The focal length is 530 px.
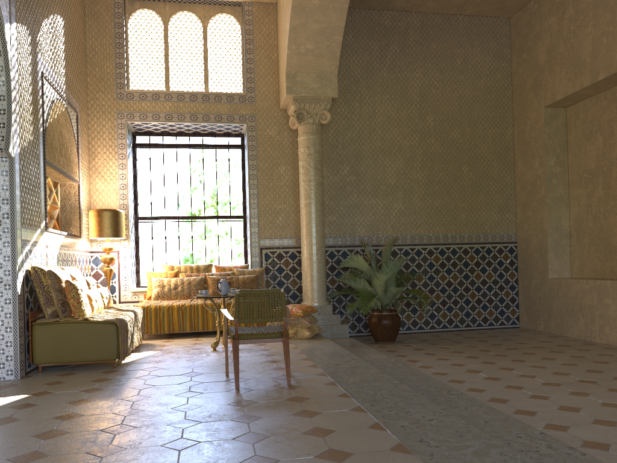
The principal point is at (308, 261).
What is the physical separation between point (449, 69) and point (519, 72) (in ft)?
6.05

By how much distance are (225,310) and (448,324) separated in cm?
830

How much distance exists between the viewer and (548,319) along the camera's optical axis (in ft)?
43.0

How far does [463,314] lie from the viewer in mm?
14036

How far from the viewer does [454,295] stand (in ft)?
45.9

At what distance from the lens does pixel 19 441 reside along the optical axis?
4.72m

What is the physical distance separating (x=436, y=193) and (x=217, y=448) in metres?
10.9

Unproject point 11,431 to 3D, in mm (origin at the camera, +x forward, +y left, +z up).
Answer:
(5025, 2801, -1606)

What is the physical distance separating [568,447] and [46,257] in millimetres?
8094

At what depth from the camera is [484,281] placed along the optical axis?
14.2 meters

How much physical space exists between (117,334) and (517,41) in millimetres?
12419

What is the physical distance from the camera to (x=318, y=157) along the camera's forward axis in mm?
12453

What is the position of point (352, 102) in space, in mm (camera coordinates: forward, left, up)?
(13555, -1110, 4041)

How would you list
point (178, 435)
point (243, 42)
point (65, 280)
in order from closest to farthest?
point (178, 435) < point (65, 280) < point (243, 42)

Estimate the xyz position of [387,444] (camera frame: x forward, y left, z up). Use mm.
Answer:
(4383, -651, -1505)

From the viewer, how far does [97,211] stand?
11337 mm

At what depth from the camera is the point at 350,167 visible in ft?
44.4

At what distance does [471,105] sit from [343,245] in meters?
5.12

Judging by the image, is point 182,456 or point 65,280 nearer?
point 182,456

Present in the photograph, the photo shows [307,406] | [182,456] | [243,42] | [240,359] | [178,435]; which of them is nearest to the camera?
[182,456]

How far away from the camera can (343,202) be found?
13.5 meters

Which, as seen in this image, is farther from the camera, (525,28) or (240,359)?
(525,28)

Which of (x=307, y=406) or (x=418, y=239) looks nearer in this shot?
(x=307, y=406)
